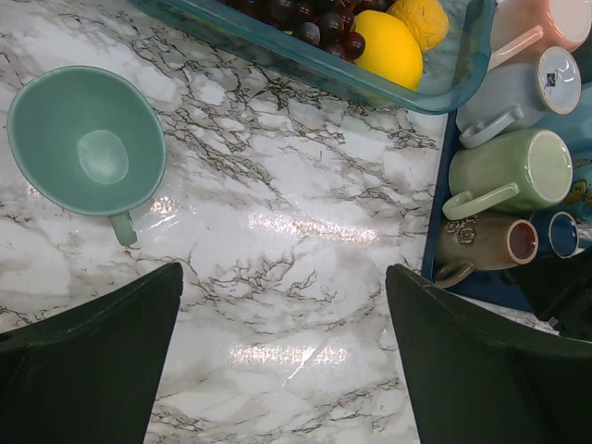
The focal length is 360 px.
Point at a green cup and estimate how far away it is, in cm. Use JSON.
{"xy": [87, 138], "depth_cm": 27.4}
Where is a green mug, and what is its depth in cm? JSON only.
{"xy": [519, 173], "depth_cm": 34.1}
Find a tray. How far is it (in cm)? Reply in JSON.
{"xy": [492, 287], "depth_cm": 43.8}
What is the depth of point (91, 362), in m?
0.085
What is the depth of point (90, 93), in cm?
24.5
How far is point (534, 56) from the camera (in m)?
0.375
